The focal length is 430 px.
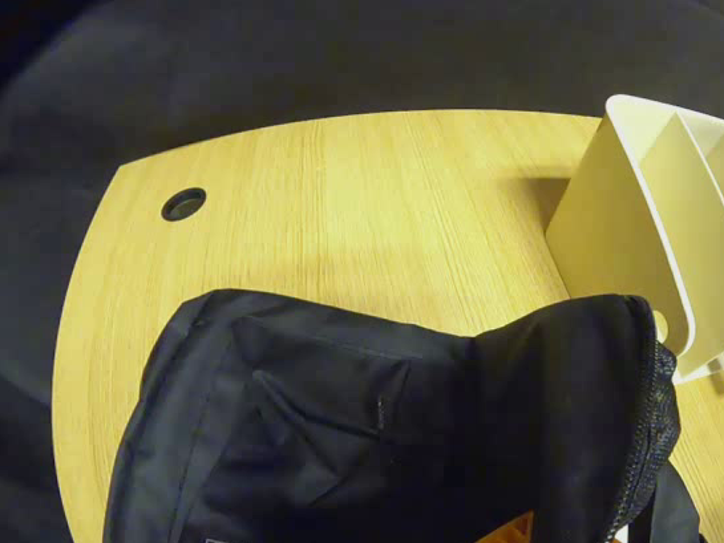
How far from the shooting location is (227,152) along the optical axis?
0.532m

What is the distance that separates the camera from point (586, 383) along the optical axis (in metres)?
0.104

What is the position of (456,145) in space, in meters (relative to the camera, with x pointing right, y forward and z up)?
(0.107, 0.528, 0.188)

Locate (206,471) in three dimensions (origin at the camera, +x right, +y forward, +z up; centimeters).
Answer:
(-12.1, 25.2, -13.8)

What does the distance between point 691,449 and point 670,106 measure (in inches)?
14.73

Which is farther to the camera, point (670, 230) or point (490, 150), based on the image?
point (490, 150)

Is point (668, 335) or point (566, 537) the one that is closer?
point (566, 537)

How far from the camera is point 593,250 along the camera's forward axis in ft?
1.066

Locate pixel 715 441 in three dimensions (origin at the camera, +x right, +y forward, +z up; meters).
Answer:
(0.325, 0.266, -0.179)

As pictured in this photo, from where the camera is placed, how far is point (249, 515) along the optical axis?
238mm

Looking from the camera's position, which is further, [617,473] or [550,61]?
[550,61]

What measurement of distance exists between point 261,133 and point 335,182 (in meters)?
0.164

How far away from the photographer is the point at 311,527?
9.21 inches

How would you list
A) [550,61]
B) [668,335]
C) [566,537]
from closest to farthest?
[566,537] < [668,335] < [550,61]

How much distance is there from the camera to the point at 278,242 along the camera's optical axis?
1.446 ft

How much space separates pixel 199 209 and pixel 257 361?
28.0cm

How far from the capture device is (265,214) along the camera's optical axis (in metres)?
0.467

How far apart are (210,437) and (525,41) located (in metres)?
0.559

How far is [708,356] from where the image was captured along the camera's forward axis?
10.54 inches

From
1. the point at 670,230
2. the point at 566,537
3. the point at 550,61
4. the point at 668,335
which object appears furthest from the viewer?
the point at 550,61

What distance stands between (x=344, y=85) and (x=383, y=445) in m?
0.466

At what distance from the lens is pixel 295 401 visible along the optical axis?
276 mm

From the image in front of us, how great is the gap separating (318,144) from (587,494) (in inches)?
20.94
